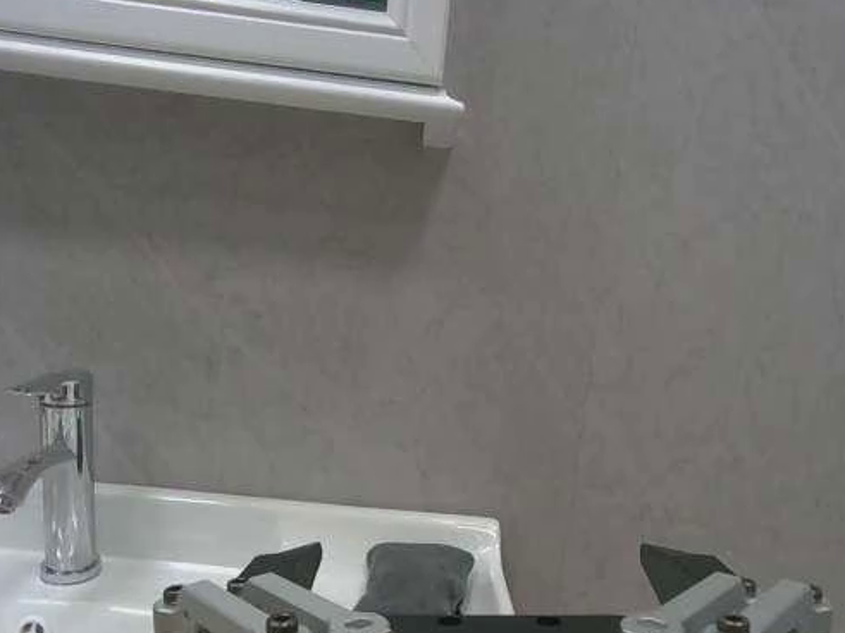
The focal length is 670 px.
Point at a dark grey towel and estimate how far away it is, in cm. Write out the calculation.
Position in the image: (417, 578)
Edge pixels: (369, 579), (467, 579)
Size in the image = 467 - 369 = 98 px
True size ≈ 8.6 cm
Distance = focal length · true size / size in the image = 670 · 8.6 / 98 = 58.8 cm
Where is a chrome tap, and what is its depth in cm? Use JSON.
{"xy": [62, 461], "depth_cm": 55.8}
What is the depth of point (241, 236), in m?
0.63
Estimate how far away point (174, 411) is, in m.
0.65
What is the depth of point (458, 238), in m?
0.64
